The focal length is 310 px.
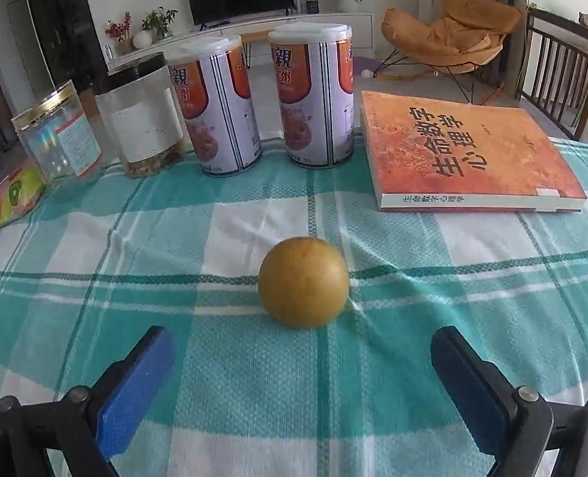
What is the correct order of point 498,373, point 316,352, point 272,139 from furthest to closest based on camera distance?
point 272,139, point 316,352, point 498,373

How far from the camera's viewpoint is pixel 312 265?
142 mm

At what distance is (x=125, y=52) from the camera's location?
2.147 metres

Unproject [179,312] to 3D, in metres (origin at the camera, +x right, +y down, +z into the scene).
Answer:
(-0.073, 0.046, 0.179)

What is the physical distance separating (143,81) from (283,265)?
23.1 cm

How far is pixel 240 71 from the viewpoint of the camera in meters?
0.217

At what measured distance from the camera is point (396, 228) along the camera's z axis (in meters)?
0.202

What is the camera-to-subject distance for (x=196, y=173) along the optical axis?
28.2cm

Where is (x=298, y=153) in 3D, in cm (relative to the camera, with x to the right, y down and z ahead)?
(0.4, -7.4, 25.9)

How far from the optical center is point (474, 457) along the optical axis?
9.8cm

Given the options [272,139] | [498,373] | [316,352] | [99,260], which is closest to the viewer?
[498,373]

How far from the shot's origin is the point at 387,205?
0.680 feet

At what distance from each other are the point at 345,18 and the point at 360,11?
162 mm

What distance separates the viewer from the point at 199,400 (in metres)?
0.140

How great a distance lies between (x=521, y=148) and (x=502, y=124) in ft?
0.135

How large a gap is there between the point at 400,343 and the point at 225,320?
10.0cm

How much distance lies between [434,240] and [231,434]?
0.564 feet

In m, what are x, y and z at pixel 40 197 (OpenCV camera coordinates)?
(-0.351, -0.057, 0.311)

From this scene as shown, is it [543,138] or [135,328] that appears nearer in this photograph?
[135,328]

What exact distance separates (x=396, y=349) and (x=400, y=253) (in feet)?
0.217

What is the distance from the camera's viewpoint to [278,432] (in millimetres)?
126

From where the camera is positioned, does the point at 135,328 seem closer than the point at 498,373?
No

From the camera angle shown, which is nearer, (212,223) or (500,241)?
(500,241)
